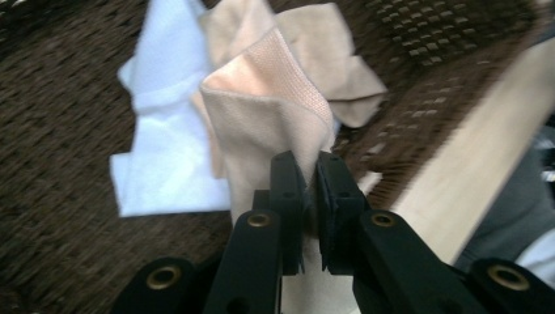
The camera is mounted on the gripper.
the white cloth at (x=162, y=131) range from camera (m):
0.221
the basket floor at (x=59, y=131) distance from viewpoint (m):
0.207
sensor-to-spot at pixel (x=401, y=22) distance (m):
0.275
the peach cloth at (x=268, y=111) distance to camera (m):
0.118
